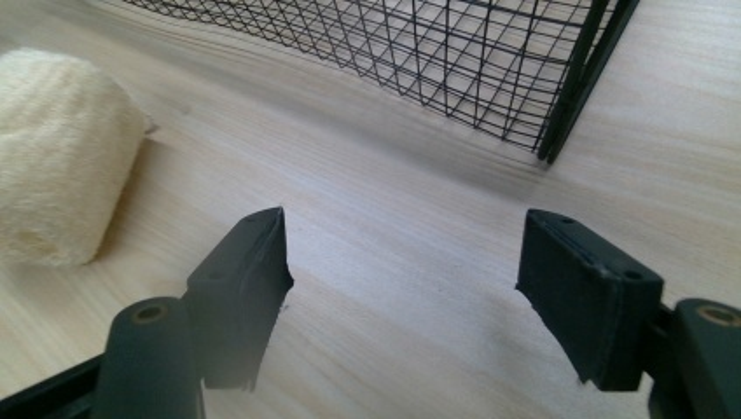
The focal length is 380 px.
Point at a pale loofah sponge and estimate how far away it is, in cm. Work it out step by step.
Location: (72, 123)
Endpoints: (72, 58), (72, 262)
Size in pixels = 262 - 58 = 204 px
True size ~ 8.6 cm
Distance = focal length * true size / size in pixels = 380 * 8.6 / 204 = 16.0 cm
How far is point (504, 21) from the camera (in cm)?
19.4
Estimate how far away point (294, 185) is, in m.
0.170
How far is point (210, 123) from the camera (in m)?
0.198
